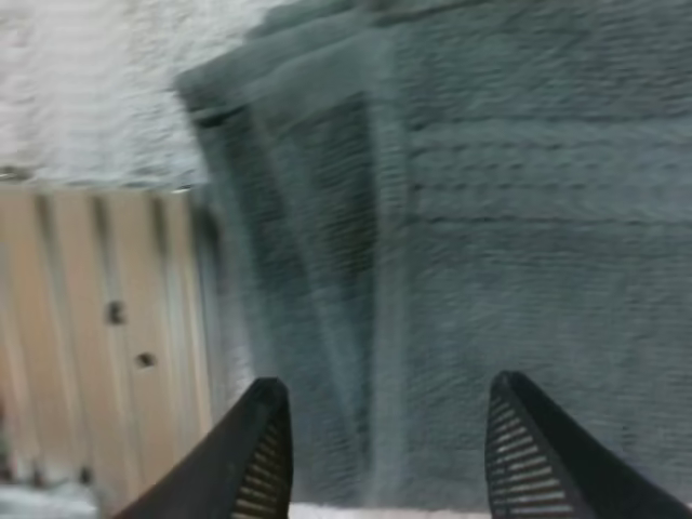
measured depth of the point at column 324, row 484:
8 inches
the point at column 453, row 276 camera distance:
6 inches
the point at column 285, row 344 camera depth:
7 inches
distance from camera to the point at column 435, row 134:
6 inches
the point at column 416, row 404 z distance from camera:
7 inches
estimated 3D distance, the point at column 453, row 276 to the point at column 324, row 484:
3 inches
